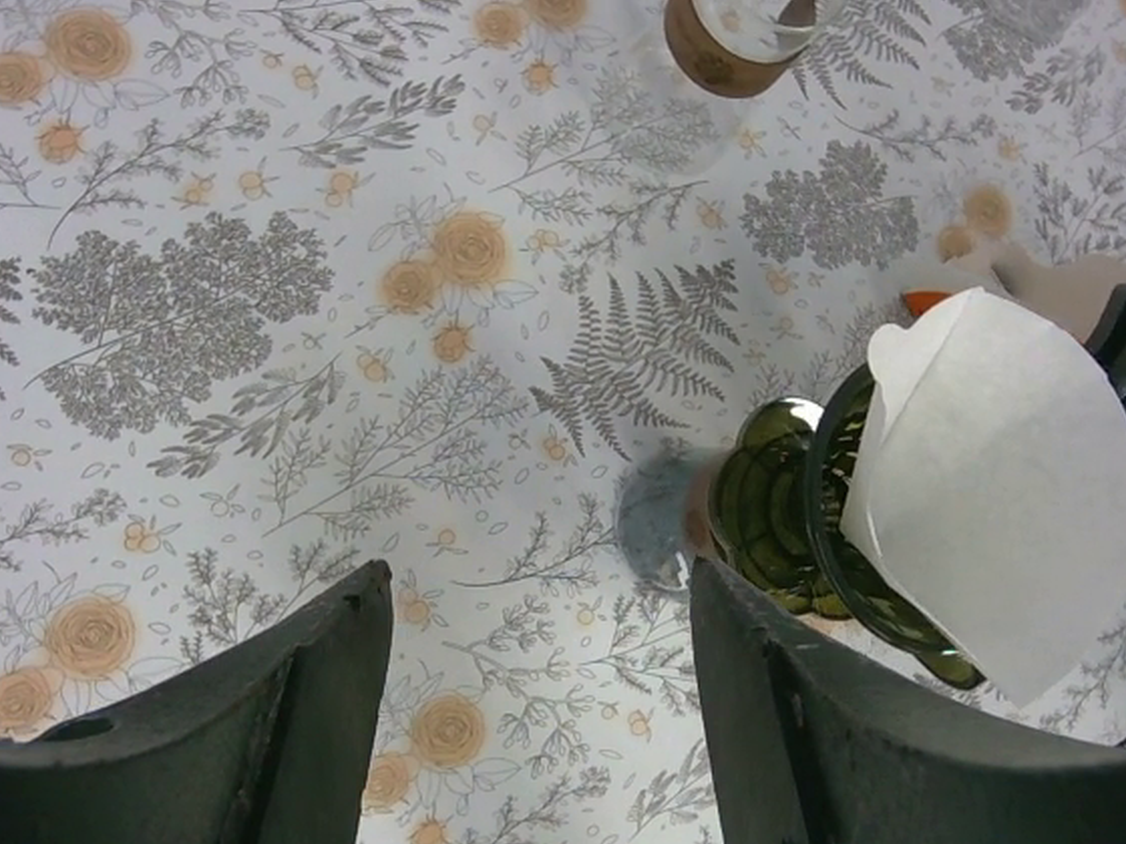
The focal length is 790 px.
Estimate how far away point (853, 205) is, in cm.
51.5
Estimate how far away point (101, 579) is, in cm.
38.2
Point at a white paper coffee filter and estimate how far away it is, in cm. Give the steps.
Position in the image: (994, 507)
Opposite edges: (869, 354), (1122, 595)
Size in pixels = √((1122 − 869)² + (595 − 354)²) = 349 px
Physical size ≈ 10.5 cm
Distance = focal length × physical size ÷ size in pixels = 790 × 10.5 ÷ 349 = 23.8 cm
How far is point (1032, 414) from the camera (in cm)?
23.5
